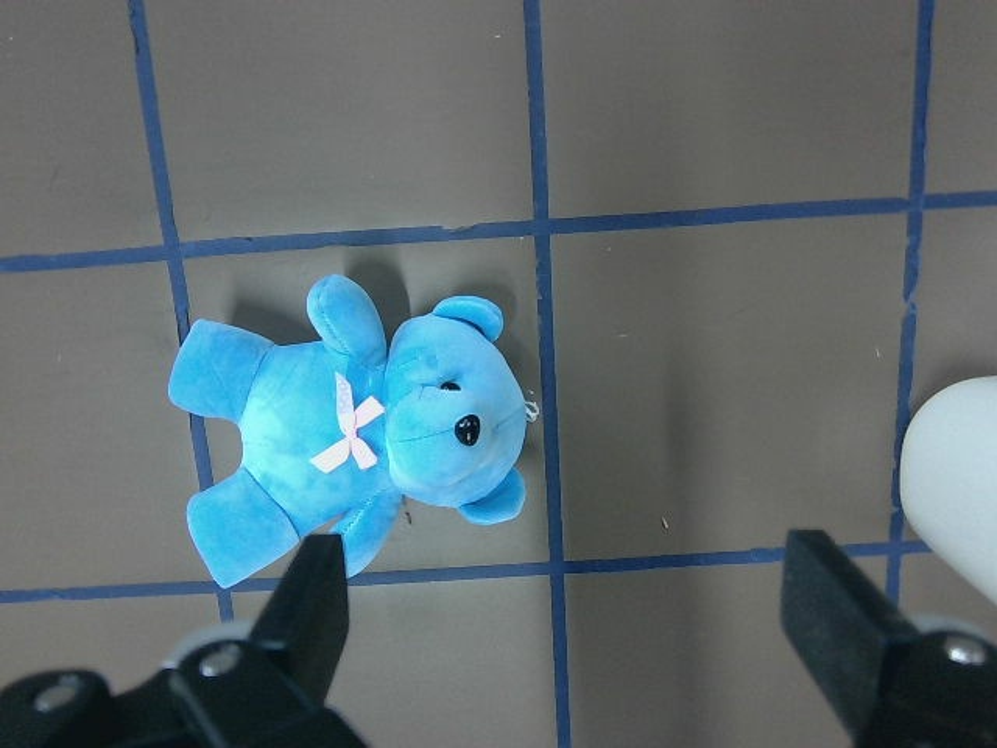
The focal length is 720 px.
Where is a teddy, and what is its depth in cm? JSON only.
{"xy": [354, 427], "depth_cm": 41.4}
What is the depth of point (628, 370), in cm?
47.9
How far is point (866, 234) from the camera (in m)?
0.470
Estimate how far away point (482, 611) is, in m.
0.499
